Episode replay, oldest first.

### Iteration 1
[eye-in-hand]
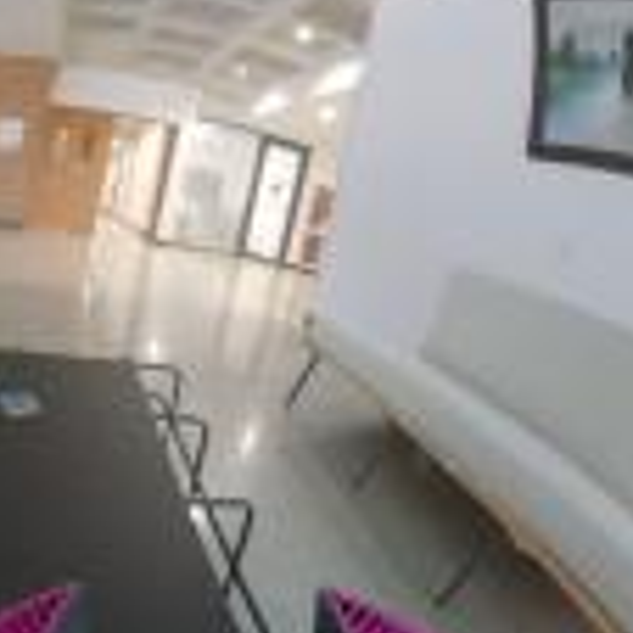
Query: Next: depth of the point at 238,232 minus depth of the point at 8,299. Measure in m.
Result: 4.00 metres
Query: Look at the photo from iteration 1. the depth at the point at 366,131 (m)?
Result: 3.53 metres
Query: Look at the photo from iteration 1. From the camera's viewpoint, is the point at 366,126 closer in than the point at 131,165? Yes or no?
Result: Yes

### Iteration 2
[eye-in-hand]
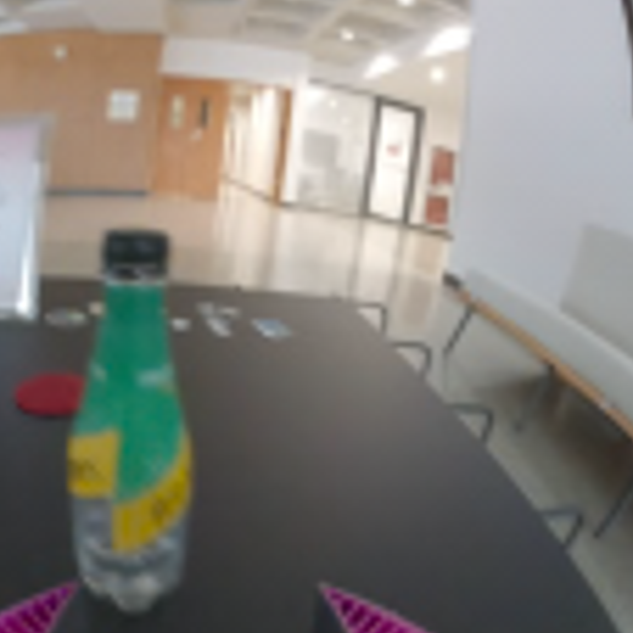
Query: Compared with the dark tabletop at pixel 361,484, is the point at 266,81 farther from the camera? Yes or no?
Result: Yes
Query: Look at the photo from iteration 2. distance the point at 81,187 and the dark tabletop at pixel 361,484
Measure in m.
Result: 7.01 metres
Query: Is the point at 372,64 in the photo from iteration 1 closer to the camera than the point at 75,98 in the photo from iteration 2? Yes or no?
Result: Yes
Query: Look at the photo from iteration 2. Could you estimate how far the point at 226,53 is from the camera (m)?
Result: 6.54 metres
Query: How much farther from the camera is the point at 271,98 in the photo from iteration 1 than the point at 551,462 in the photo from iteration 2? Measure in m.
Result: 5.18 metres
